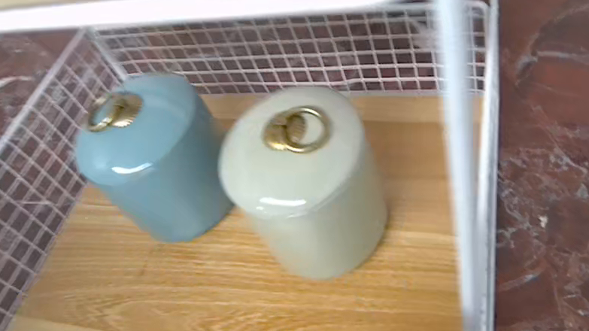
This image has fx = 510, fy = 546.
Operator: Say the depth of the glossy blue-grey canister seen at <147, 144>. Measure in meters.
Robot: In camera coordinates, the glossy blue-grey canister seen at <147, 144> has a depth of 0.276 m.
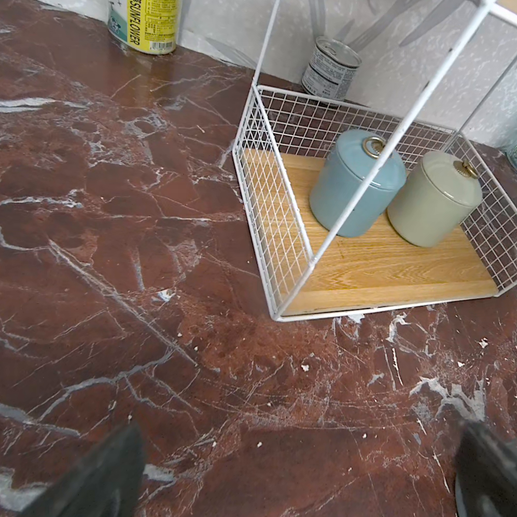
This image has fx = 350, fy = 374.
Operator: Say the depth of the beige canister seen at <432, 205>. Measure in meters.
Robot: In camera coordinates, the beige canister seen at <432, 205> has a depth of 0.356 m.
